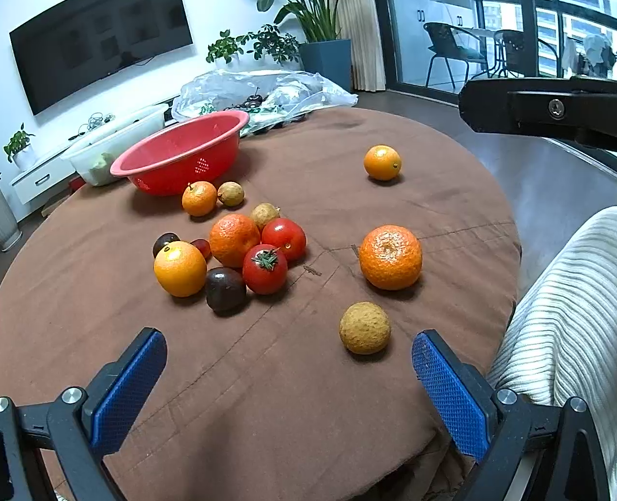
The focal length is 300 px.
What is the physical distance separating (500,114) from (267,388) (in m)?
0.162

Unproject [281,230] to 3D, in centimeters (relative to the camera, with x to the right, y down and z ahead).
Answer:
(-1.9, -1.4, 20.8)

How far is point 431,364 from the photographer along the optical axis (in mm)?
95

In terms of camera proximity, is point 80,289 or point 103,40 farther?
point 103,40

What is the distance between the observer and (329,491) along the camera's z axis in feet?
0.331

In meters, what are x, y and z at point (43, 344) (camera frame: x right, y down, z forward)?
(-0.237, 0.088, 0.179)

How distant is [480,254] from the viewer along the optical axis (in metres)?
0.196

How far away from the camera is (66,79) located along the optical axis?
1389 mm

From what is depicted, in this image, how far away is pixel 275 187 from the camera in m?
0.315

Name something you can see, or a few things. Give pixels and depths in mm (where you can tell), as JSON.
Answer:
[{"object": "tan round fruit", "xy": [364, 327], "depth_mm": 147}, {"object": "striped sleeve", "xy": [579, 324]}, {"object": "red colander basket", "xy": [182, 150]}, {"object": "brown cloth", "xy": [279, 402], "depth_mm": 140}]

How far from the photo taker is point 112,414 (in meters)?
0.061

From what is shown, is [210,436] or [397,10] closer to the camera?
[210,436]

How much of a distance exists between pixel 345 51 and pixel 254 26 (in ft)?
2.578

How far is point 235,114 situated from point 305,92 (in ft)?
0.524

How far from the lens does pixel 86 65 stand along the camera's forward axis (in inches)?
56.25

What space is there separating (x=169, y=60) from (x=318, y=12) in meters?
1.223

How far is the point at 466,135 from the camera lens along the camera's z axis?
1549mm

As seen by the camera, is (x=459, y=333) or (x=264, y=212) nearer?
(x=459, y=333)
